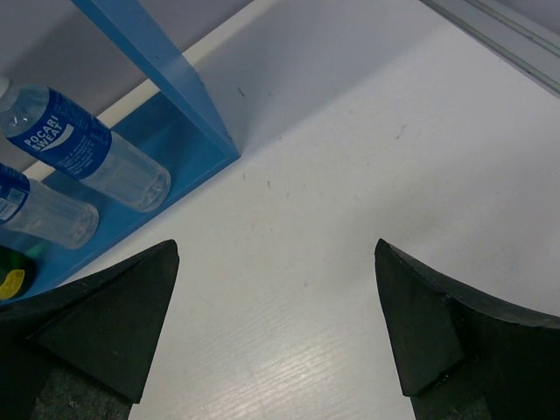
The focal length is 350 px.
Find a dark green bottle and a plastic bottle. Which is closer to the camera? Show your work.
Dark green bottle: pixel (18, 269), depth ≈ 43.8 cm
Plastic bottle: pixel (41, 122), depth ≈ 29.1 cm
Compare the depths: 29.1 < 43.8
Closer to the camera: plastic bottle
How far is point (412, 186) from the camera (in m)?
0.32
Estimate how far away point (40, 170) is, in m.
0.57
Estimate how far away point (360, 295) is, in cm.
29.9
